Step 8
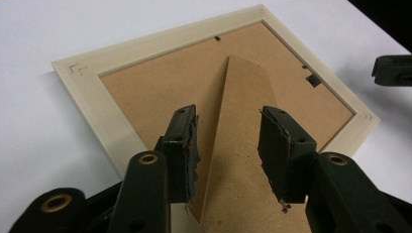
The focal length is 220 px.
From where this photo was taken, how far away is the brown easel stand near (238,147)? 12.4cm
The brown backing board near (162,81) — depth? 18.7cm
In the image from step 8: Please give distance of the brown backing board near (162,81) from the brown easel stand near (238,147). 9.7cm
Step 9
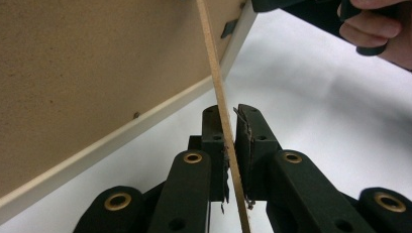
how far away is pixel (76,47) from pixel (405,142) 34.5cm
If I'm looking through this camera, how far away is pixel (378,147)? 24.5cm
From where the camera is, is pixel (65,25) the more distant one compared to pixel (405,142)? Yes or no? No
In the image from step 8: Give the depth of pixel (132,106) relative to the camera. 16.8cm
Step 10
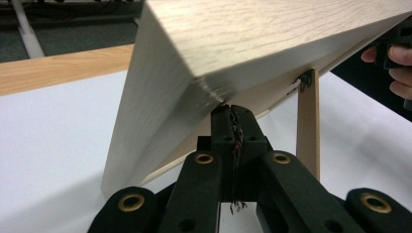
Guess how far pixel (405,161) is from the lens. 33.3cm
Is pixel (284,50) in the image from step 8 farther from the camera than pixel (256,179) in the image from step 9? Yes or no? Yes
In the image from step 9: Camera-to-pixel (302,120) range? 24.7cm
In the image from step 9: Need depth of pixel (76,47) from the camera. 10.2cm
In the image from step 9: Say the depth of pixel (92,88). 12.6cm
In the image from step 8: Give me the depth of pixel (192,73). 20.1cm
